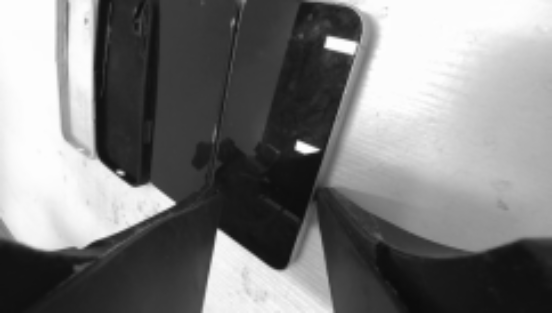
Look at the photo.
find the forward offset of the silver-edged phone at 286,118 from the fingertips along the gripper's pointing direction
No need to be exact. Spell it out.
Three centimetres.
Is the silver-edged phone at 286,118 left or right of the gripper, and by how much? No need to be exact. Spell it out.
Right by one centimetre.
